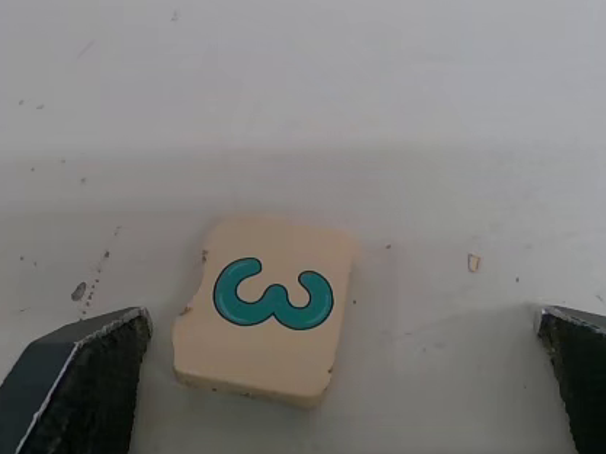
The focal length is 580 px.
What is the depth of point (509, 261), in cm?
11.1
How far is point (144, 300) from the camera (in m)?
0.105
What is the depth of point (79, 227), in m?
0.114
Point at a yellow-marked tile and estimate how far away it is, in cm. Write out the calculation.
Pixel: (259, 331)
Endpoints: (195, 294), (340, 322)
Span in the image = √((340 - 195)² + (322 - 294)²) = 148 px
Actual span ≈ 2.6 cm
Depth = focal length · actual span / span in the image = 580 · 2.6 / 148 = 10.2 cm
